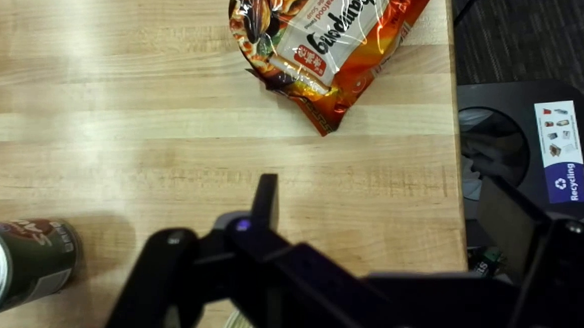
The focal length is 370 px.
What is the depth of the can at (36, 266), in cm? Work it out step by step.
Physical span ≈ 6.1 cm
Edge pixels: (36, 219), (36, 299)
Span in the image = 299 − 219 = 80 px
Depth = focal length × physical span ÷ span in the image = 370 × 6.1 ÷ 80 = 28.2 cm
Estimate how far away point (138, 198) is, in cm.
32.5
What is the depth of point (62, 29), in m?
0.349
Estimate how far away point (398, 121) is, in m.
0.318
